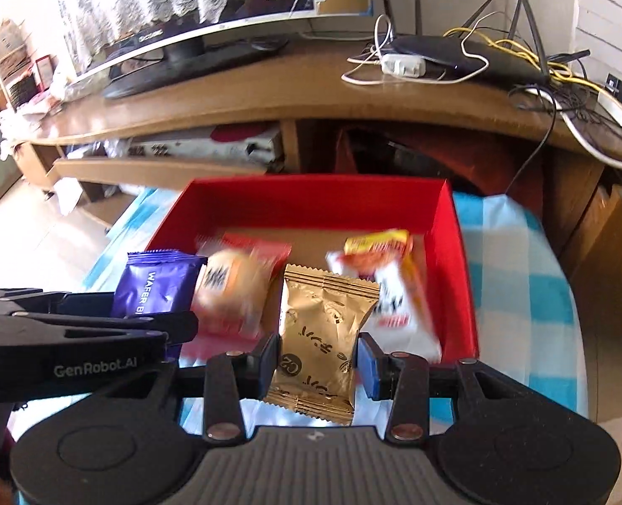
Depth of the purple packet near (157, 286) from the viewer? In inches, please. About 7.1 in
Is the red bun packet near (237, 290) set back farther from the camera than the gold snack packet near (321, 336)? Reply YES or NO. YES
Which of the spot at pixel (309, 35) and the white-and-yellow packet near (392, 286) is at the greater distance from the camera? The spot at pixel (309, 35)
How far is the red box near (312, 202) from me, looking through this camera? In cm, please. About 32.8 cm
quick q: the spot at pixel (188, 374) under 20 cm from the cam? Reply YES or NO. YES
